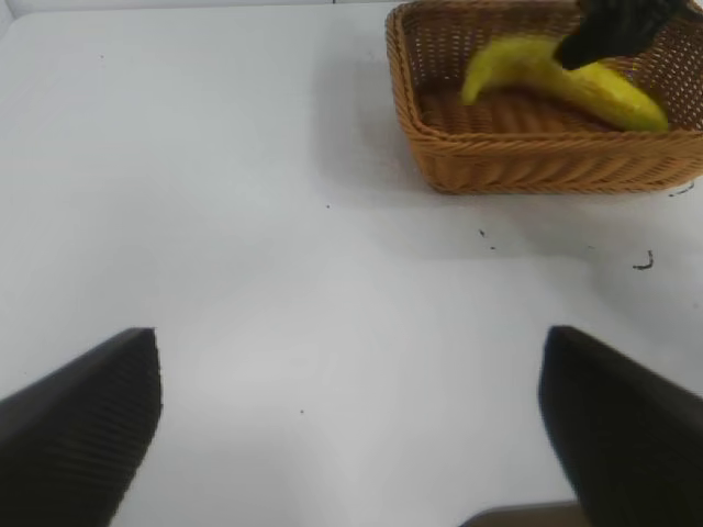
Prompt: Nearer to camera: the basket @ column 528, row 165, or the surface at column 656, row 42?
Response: Out of the basket @ column 528, row 165 and the surface at column 656, row 42, closest to the camera is the basket @ column 528, row 165.

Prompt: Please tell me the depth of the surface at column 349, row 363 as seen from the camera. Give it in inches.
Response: The range from the camera to the surface at column 349, row 363 is 15.2 inches.

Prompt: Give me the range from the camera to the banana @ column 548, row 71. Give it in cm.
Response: From where the picture was taken, the banana @ column 548, row 71 is about 50.9 centimetres away.

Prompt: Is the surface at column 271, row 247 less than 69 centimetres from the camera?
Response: Yes.

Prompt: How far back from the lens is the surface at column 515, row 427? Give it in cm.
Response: The surface at column 515, row 427 is at a depth of 36.4 centimetres.

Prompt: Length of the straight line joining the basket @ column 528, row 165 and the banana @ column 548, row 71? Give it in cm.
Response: Taking depth into account, the basket @ column 528, row 165 and the banana @ column 548, row 71 are 12.7 centimetres apart.

